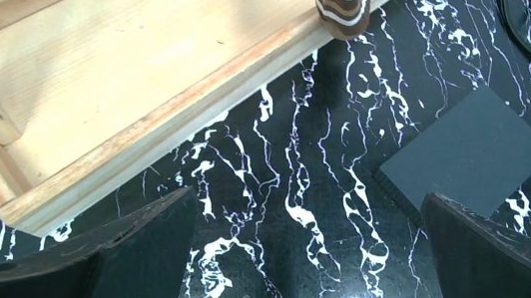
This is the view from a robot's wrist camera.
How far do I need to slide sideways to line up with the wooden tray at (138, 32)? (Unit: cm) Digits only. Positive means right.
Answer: -19
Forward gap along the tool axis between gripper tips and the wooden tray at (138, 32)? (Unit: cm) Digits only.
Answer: 28
